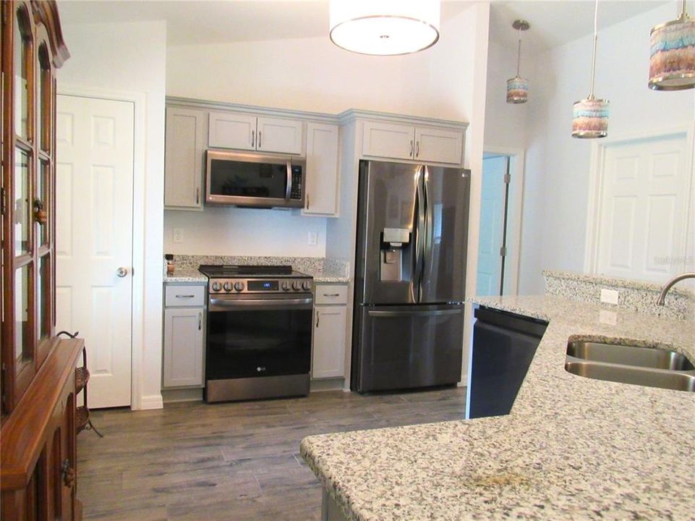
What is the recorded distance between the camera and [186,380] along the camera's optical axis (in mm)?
3674

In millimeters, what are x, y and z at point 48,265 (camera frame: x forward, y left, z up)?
(1857, 1023, -19)

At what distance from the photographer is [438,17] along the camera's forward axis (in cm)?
203

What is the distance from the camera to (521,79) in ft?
14.5

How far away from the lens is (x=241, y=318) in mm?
3695

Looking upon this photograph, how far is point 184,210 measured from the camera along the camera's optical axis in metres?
3.87

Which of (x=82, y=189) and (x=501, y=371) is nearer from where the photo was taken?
(x=501, y=371)

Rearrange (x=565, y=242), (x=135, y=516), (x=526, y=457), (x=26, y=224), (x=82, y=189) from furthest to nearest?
(x=565, y=242)
(x=82, y=189)
(x=135, y=516)
(x=26, y=224)
(x=526, y=457)

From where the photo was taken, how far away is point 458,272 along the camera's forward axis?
418 centimetres

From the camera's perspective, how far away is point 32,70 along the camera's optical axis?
4.95 ft

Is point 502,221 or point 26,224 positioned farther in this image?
point 502,221

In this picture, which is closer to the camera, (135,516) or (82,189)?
(135,516)

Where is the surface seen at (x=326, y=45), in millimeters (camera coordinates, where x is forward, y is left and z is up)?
(4539, 175, 1797)

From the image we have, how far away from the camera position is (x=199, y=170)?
3844 millimetres

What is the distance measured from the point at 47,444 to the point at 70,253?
216 centimetres

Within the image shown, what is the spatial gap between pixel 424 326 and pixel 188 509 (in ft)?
7.35

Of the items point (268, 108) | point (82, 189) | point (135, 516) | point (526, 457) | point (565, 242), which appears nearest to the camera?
point (526, 457)

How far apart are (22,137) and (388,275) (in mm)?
2845

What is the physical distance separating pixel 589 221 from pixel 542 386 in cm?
378

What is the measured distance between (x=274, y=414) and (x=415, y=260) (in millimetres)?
1472

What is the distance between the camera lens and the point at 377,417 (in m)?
3.58

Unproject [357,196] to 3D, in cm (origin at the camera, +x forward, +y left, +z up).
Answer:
(399, -7, 47)

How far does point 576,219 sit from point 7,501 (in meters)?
4.73
